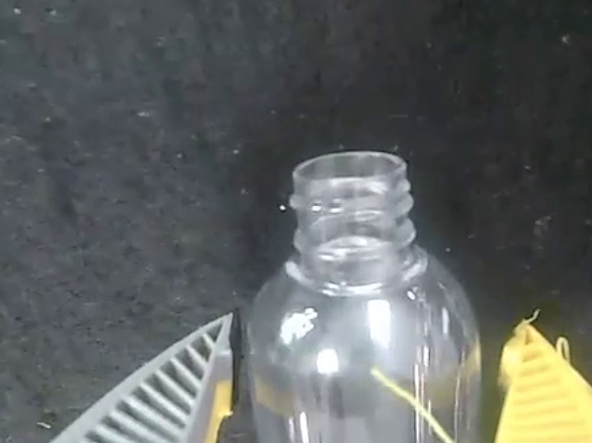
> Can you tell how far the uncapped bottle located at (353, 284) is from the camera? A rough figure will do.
104mm
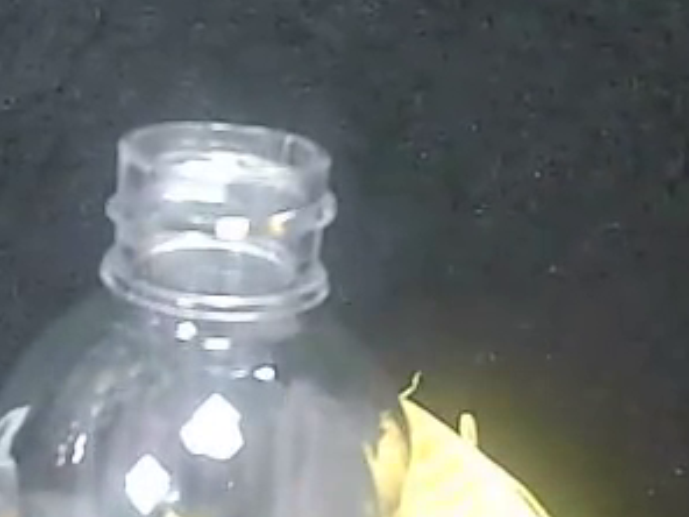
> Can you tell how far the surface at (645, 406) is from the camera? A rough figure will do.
208mm
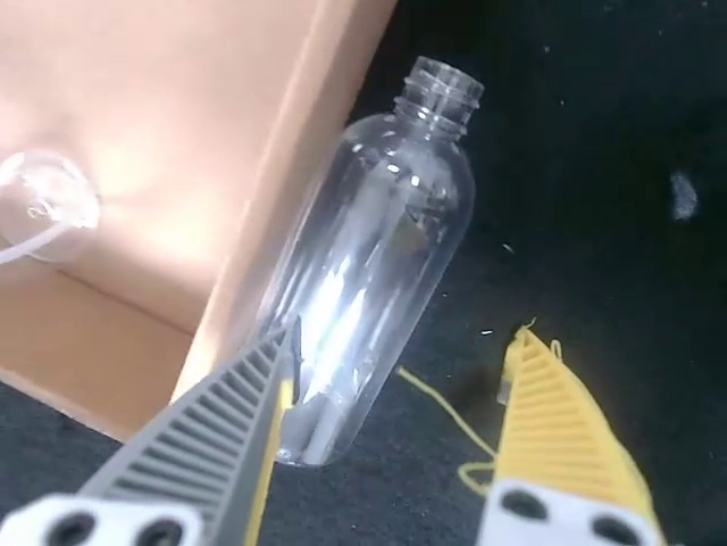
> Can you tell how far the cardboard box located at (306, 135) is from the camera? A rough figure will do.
112mm
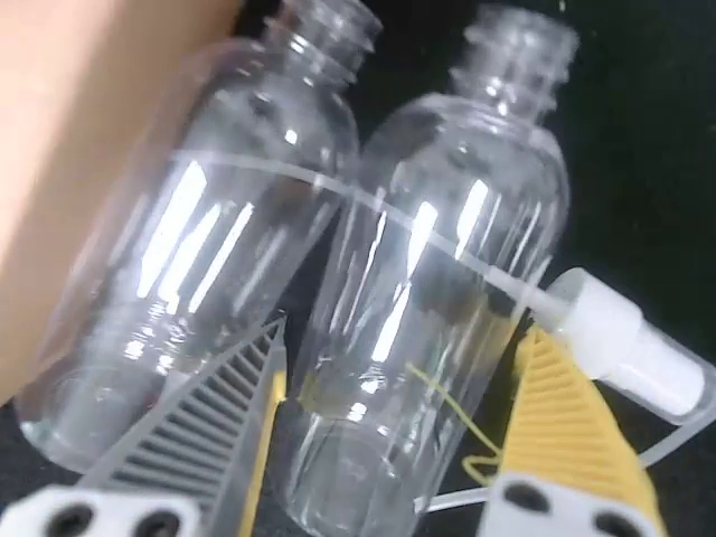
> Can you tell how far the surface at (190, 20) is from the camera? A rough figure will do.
107mm
